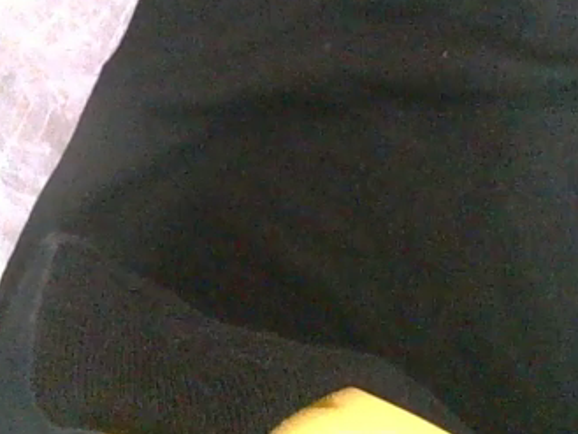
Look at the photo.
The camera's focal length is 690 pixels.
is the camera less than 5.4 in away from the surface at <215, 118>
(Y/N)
N
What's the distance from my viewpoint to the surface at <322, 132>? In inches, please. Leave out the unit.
9.4
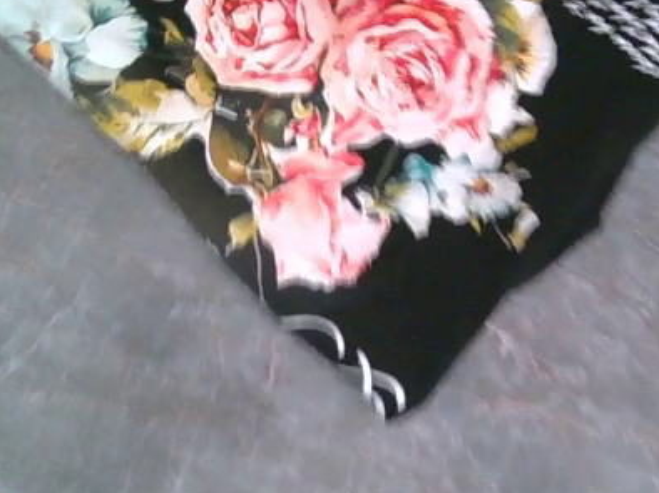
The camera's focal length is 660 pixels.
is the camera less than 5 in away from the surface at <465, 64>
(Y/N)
N
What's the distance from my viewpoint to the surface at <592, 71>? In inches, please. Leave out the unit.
11.5
